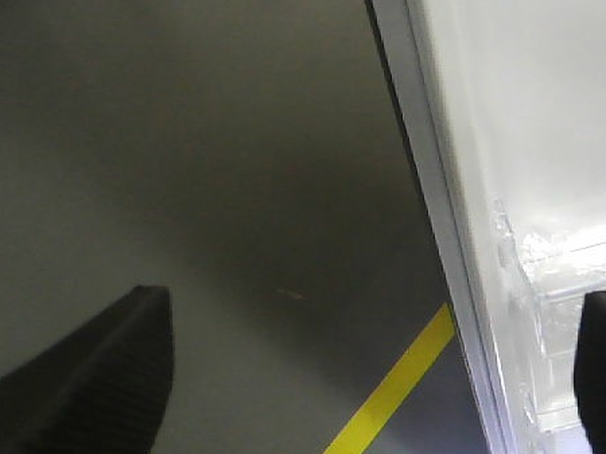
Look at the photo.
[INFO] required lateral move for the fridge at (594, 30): Right.
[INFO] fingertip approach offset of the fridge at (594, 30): 0.33 meters.
